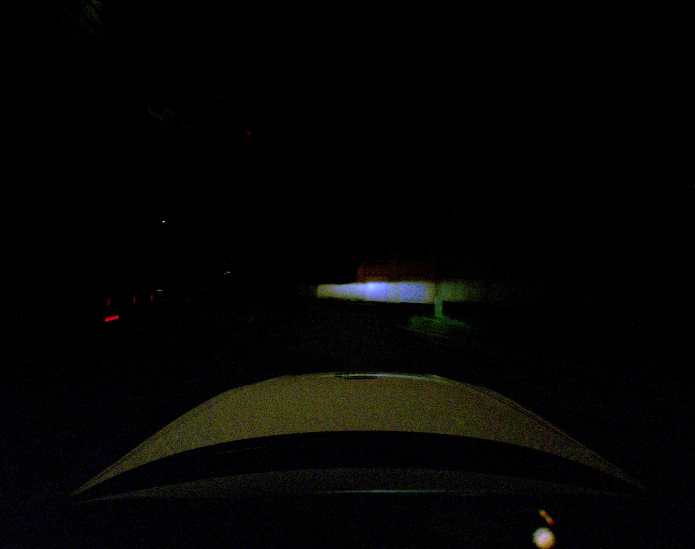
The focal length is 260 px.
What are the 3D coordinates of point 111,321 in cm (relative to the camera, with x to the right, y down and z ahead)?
(-381, 77, 412)

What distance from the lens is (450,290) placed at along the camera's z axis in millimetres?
16404

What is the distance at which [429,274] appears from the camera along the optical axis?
1734cm

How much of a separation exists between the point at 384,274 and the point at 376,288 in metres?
1.60

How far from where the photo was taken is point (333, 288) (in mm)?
24000

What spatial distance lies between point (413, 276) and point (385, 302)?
10.3 ft

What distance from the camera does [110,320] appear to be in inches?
159

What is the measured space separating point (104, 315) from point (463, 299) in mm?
15686

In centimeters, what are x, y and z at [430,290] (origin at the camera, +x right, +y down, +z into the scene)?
(516, 112, 1720)

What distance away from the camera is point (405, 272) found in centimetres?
1859

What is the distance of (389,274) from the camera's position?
1955 centimetres

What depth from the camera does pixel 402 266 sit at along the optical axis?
18.8 m

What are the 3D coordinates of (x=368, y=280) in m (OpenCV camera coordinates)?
(1.31, 0.62, 21.36)

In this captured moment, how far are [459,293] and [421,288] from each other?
275 cm

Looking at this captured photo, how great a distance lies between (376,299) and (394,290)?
2.17 meters

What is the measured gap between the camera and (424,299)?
18011 millimetres

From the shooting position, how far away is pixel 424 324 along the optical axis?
25.9 feet

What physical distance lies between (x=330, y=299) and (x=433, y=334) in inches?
696
